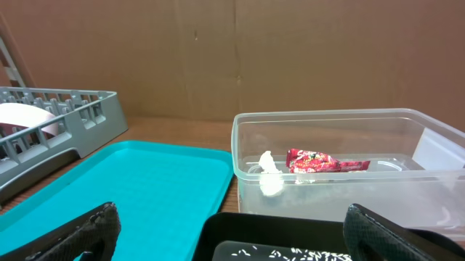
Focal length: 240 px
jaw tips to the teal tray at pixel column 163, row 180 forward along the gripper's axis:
27 cm
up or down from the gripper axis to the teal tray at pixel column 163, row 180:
down
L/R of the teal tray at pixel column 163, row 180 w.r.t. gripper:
left
